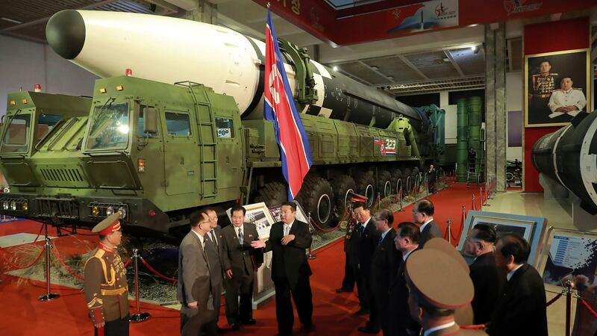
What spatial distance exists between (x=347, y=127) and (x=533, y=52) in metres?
6.91

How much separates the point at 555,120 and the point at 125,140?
11820mm

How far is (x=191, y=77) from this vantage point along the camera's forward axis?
589 centimetres

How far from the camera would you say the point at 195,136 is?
5023 mm

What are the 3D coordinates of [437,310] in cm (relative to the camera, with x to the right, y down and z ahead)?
(49, 51, 142)

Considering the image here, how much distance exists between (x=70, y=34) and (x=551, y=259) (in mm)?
5515

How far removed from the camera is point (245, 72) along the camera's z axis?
6566mm

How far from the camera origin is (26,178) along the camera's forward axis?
5.34m

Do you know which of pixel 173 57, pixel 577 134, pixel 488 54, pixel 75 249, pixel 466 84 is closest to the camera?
pixel 577 134

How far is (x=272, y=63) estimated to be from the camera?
653 cm

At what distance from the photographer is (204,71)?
5969 millimetres

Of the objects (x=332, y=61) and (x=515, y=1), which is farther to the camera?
(x=332, y=61)

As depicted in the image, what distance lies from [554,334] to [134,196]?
4167mm

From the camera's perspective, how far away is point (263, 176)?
6.57m

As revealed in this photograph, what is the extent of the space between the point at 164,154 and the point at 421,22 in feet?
33.6

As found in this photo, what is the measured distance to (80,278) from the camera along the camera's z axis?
16.3ft

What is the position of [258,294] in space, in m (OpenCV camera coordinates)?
(-0.46, 1.45, 4.61)

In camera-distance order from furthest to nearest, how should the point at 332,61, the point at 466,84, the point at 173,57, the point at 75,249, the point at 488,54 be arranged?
1. the point at 466,84
2. the point at 332,61
3. the point at 488,54
4. the point at 75,249
5. the point at 173,57

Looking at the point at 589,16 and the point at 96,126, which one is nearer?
the point at 96,126

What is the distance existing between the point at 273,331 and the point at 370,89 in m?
9.53

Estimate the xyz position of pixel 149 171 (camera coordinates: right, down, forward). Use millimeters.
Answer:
(-1620, 37, 4367)

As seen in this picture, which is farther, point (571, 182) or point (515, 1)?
point (515, 1)

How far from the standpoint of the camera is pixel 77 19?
16.0ft
